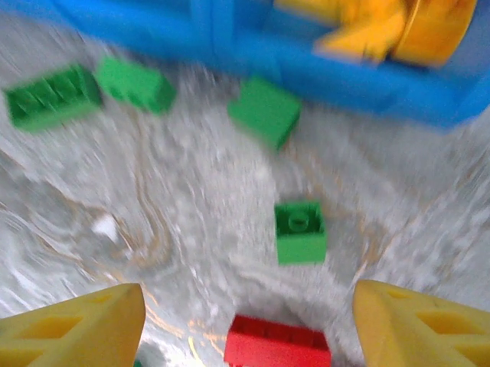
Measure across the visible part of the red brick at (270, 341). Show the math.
True span: about 6.3 cm
Opposite edges: (226, 341), (325, 341)
Span in the image = 325 - 226 = 99 px
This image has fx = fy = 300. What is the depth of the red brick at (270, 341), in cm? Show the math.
Depth = focal length * true span / span in the image = 300 * 6.3 / 99 = 19.1 cm
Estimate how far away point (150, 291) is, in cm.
22.3
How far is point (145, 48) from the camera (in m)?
0.214
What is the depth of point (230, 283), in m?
0.217
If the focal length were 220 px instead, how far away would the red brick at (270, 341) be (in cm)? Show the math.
Depth = focal length * true span / span in the image = 220 * 6.3 / 99 = 14.0 cm
